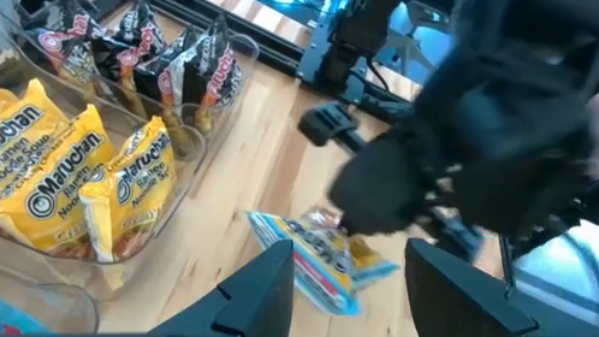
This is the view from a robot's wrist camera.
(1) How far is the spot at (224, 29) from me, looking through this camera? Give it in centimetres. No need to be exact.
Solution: It's 49 centimetres away.
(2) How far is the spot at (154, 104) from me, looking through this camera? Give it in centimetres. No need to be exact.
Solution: It's 45 centimetres away.
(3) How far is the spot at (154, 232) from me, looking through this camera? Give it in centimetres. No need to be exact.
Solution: It's 43 centimetres away.
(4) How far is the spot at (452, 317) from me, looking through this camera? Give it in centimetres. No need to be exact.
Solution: It's 7 centimetres away.
